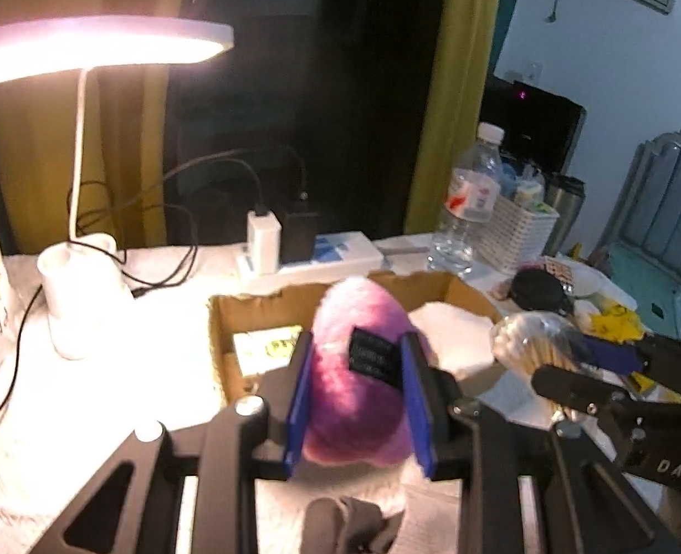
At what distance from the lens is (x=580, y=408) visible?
12.7 centimetres

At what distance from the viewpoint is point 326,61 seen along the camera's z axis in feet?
2.426

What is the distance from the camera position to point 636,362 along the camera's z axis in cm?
14.0

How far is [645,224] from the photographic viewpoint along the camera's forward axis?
1.426 metres

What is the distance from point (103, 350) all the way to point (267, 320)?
17.0 cm

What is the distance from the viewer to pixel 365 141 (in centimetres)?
96.7

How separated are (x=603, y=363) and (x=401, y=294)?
21.8cm

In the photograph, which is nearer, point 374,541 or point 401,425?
point 401,425

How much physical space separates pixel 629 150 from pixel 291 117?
1976mm

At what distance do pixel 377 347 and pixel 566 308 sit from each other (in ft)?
1.543

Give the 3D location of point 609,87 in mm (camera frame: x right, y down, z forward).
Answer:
(1594, -1104, 1302)

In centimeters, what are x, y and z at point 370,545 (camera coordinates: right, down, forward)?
(1.7, 17.3, 16.7)

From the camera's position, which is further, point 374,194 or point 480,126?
point 374,194

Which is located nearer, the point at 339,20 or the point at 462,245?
the point at 462,245

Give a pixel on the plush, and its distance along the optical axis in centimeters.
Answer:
(358,372), 10.4 centimeters

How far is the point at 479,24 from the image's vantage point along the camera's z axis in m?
0.754

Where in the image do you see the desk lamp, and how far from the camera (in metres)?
(98, 49), 0.108 metres

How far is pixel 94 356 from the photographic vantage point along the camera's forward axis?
25.7cm

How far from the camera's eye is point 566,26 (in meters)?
1.299
